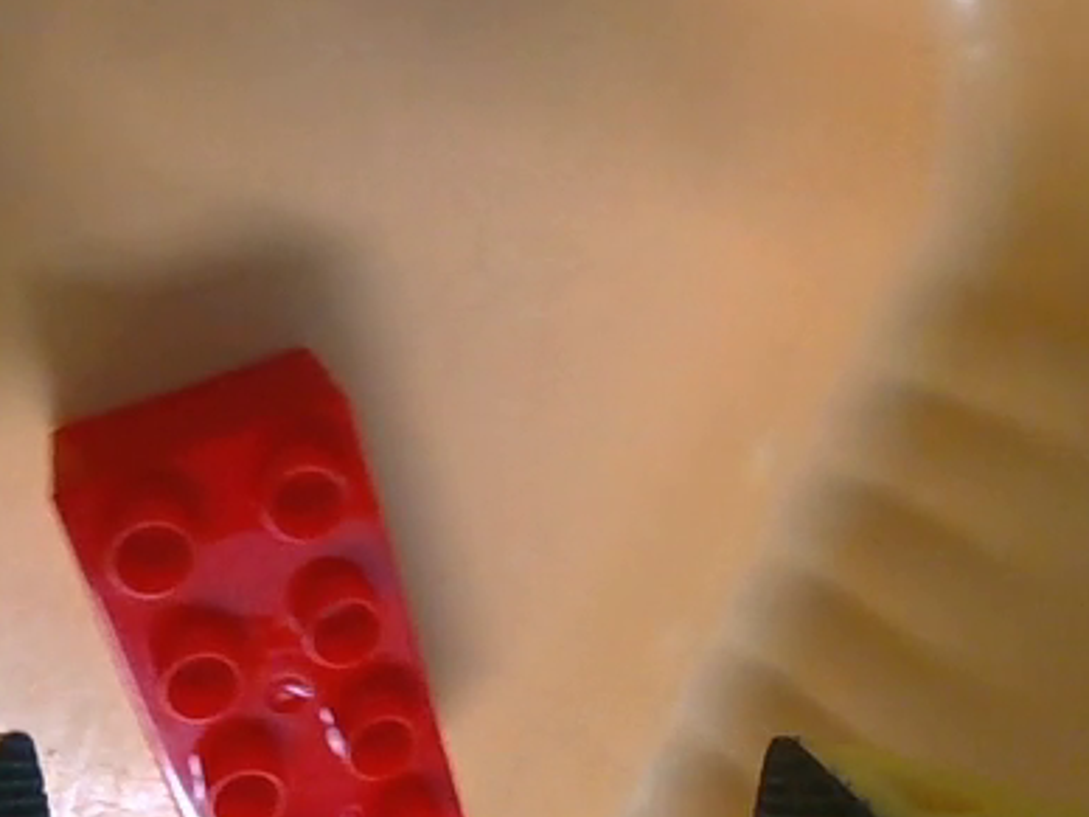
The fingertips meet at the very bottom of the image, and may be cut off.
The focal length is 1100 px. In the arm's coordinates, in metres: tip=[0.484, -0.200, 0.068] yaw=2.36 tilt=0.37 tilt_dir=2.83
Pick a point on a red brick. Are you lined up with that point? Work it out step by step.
Red brick: pixel (259, 633)
Spot straight below the gripper: (319, 639)
Gap right in the image: about -0.006 m
Gap up in the image: about 0.001 m
Image right, in the arm's axes = (cos(yaw), sin(yaw)) = (cos(2.36), sin(2.36)) = (-0.710, 0.704)
Image up, in the arm's axes = (-sin(yaw), cos(yaw)) = (-0.704, -0.710)
Move = gap right * image right + gap up * image up = -0.006 * (-0.710, 0.704) + 0.001 * (-0.704, -0.710) = (0.004, -0.005) m
Target = tip + move = (0.484, -0.200) + (0.004, -0.005) = (0.488, -0.205) m
Distance to move = sqrt(0.004^2 + (-0.005)^2) = 0.006 m
Lined up (within 0.02 m)? 0.006 < 0.02, so yes
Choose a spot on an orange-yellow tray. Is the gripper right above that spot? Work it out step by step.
Orange-yellow tray: pixel (694, 141)
Spot straight below the gripper: (319, 639)
Gap right in the image: about 0.054 m
Gap up in the image: about 0.049 m
Image right, in the arm's axes = (cos(yaw), sin(yaw)) = (cos(2.36), sin(2.36)) = (-0.710, 0.704)
Image up, in the arm's axes = (-sin(yaw), cos(yaw)) = (-0.704, -0.710)
Move = gap right * image right + gap up * image up = 0.054 * (-0.710, 0.704) + 0.049 * (-0.704, -0.710) = (-0.073, 0.003) m
Target = tip + move = (0.484, -0.200) + (-0.073, 0.003) = (0.411, -0.197) m
Distance to move = sqrt((-0.073)^2 + 0.003^2) = 0.073 m
Lined up (within 0.02 m)? 0.073 >= 0.02, so no
